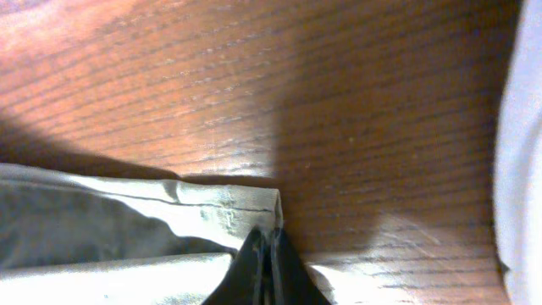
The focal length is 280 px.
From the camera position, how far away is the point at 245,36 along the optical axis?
8.2 cm

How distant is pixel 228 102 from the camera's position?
0.288ft

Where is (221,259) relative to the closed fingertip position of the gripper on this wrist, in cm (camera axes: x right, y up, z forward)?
(-1.7, -0.5, 0.6)

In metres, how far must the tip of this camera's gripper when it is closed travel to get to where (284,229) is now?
0.011

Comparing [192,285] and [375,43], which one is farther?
[192,285]

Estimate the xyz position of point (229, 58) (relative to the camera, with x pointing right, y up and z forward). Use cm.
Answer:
(-1.2, 2.8, 8.4)

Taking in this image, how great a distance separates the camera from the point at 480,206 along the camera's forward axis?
0.248ft

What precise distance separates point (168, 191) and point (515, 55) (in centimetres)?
10.9

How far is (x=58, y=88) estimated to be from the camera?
105 millimetres

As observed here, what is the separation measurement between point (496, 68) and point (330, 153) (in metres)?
0.046

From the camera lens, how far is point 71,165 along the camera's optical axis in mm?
113

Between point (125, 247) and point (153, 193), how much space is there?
30 mm

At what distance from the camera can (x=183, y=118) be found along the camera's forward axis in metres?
0.094

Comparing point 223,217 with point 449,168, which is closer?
point 449,168

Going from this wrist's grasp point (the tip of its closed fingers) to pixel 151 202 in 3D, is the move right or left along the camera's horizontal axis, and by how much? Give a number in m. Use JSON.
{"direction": "left", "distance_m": 0.045}

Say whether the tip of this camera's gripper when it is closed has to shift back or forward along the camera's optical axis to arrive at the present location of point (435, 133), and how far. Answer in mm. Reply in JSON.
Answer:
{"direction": "back", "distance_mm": 21}

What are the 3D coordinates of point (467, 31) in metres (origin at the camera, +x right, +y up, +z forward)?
(0.049, 0.029, 0.067)

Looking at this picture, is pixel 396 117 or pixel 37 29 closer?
pixel 396 117

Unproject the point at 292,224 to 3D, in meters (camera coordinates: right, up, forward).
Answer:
(0.008, -0.024, 0.092)

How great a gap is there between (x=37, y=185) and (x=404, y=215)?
0.478 ft

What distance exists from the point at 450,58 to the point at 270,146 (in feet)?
0.177

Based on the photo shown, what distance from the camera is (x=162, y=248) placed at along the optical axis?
0.357 feet

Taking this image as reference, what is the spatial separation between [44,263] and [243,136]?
0.386 ft

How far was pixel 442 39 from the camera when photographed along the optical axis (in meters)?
0.069

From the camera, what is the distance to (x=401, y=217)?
0.082 metres
